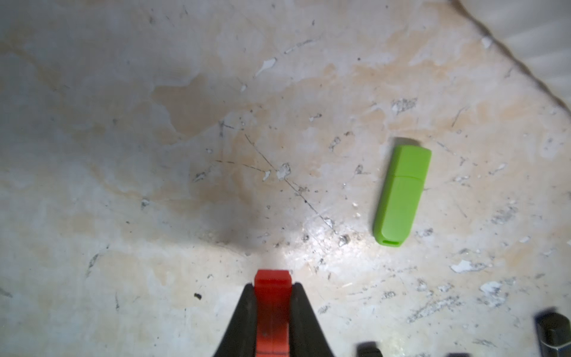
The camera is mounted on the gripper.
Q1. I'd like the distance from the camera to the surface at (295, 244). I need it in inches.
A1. About 5.1 inches.

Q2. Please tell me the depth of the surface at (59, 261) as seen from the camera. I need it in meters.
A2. About 0.129 meters.

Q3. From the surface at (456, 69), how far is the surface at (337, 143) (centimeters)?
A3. About 7.5 centimeters.

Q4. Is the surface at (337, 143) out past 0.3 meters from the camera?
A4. No.

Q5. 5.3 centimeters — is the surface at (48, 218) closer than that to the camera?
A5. No.

